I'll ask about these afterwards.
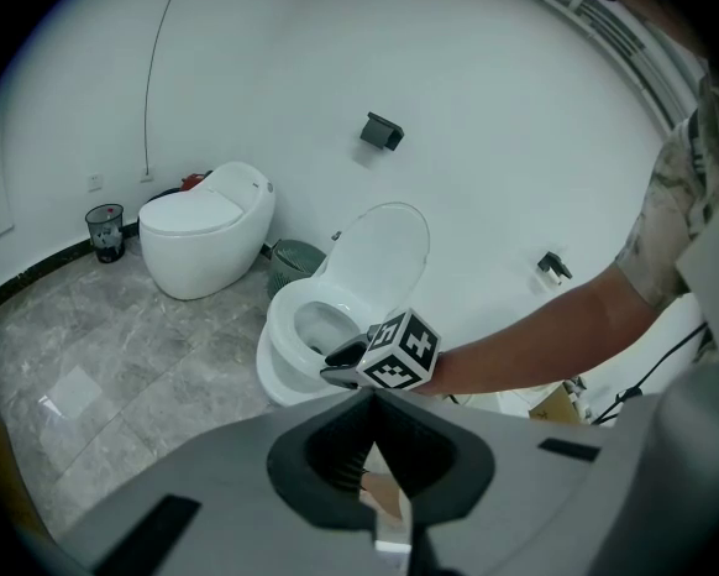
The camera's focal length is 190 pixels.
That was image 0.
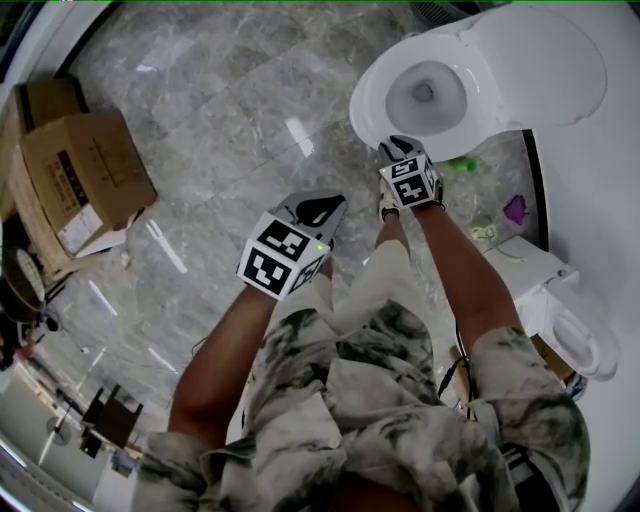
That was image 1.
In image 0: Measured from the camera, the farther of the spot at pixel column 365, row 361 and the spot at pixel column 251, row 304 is the spot at pixel column 251, row 304.
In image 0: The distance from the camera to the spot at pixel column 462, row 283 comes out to 97 cm.
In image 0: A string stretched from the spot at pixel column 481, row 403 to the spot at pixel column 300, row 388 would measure 97 cm.
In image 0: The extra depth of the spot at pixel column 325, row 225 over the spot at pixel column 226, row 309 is 23 cm.
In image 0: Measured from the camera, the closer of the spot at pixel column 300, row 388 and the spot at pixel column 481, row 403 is the spot at pixel column 300, row 388.
